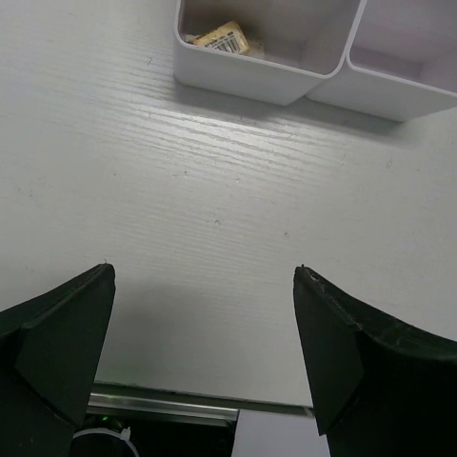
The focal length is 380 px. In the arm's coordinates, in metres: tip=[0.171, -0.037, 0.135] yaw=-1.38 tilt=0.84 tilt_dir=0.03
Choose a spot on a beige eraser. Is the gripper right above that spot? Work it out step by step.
Beige eraser: pixel (228, 38)
Spot straight below the gripper: (180, 244)
Gap right in the picture ≈ 0.029 m
Gap up in the picture ≈ 0.136 m
Picture right, in the arm's axes = (cos(yaw), sin(yaw)) = (cos(-1.38), sin(-1.38)) = (0.190, -0.982)
Picture up, in the arm's axes = (-sin(yaw), cos(yaw)) = (0.982, 0.190)
Move = gap right × picture right + gap up × picture up = 0.029 × (0.190, -0.982) + 0.136 × (0.982, 0.190) = (0.139, -0.003) m
Goal = tip + move = (0.171, -0.037) + (0.139, -0.003) = (0.310, -0.040) m
Length of the move = √(0.139² + (-0.003)²) = 0.139 m
Lined up (within 0.02 m)? 0.139 ≥ 0.02, so no
